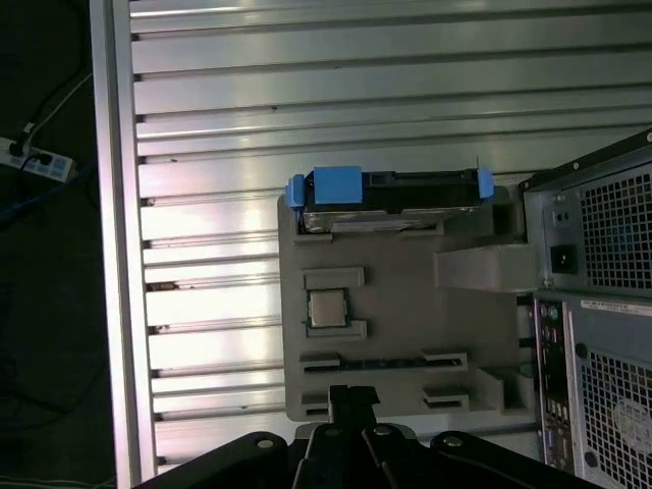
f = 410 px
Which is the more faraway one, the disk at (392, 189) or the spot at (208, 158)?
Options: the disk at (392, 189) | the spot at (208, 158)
the spot at (208, 158)
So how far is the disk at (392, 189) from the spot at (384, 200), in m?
0.007 m
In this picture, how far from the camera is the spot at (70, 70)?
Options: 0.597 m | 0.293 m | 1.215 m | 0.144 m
1.215 m
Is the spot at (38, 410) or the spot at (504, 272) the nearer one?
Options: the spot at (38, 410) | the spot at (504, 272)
the spot at (504, 272)
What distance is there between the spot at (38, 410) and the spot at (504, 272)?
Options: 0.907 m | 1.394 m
1.394 m
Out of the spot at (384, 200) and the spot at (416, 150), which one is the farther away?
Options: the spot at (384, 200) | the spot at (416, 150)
the spot at (416, 150)
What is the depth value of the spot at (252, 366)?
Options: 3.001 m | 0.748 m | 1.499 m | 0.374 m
0.374 m
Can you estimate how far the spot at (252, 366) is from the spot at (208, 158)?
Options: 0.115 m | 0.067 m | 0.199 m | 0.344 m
0.199 m
